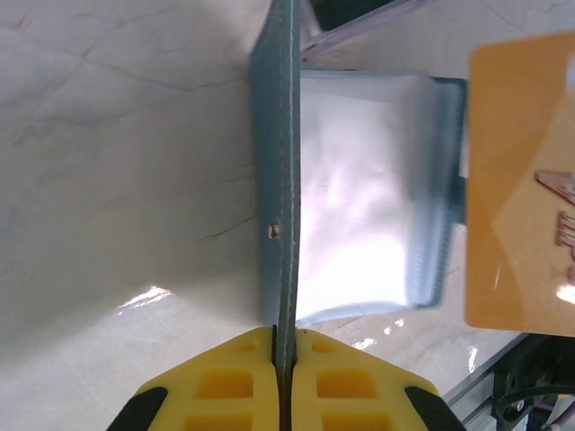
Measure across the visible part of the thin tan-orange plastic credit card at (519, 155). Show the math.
Actual size ~ 8.5 cm
Edge pixels: (519, 39), (519, 330)
Apparent size = 330 - 39 = 291 px
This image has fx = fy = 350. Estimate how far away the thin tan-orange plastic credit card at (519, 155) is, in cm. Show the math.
Distance = focal length * actual size / apparent size = 350 * 8.5 / 291 = 10.2 cm
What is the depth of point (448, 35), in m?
0.175
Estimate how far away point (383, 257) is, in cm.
14.8
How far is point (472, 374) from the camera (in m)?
0.261
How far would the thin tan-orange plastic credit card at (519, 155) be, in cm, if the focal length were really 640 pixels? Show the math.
Distance = focal length * actual size / apparent size = 640 * 8.5 / 291 = 18.7 cm
